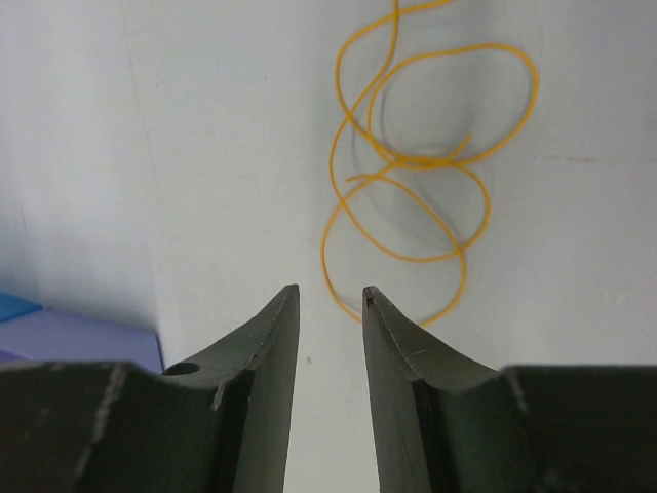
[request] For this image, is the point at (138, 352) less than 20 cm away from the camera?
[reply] No.
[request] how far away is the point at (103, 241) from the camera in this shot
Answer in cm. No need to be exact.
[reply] 35
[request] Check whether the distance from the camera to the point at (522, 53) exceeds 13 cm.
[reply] Yes.
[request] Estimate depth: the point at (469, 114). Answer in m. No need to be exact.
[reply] 0.20
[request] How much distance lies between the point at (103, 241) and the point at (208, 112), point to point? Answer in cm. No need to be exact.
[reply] 17
